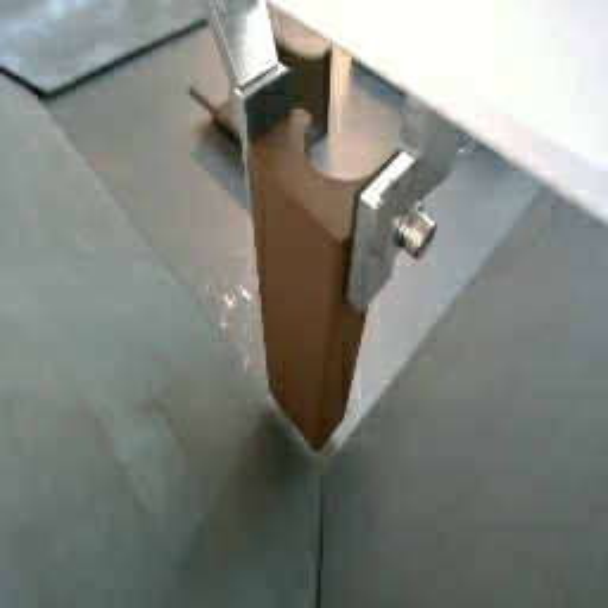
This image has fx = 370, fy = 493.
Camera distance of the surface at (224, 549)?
approx. 16.0 centimetres
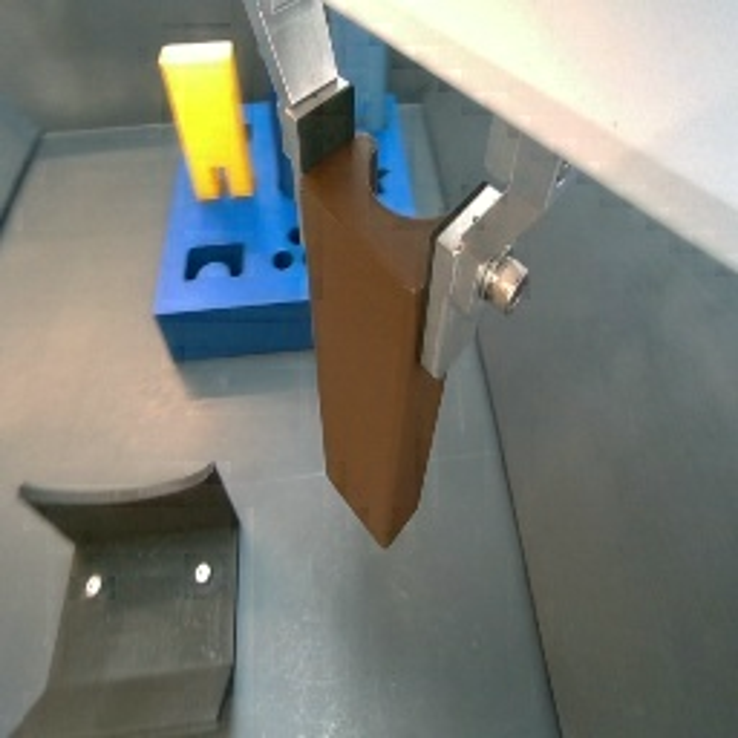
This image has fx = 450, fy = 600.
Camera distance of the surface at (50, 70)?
approx. 52.5 centimetres
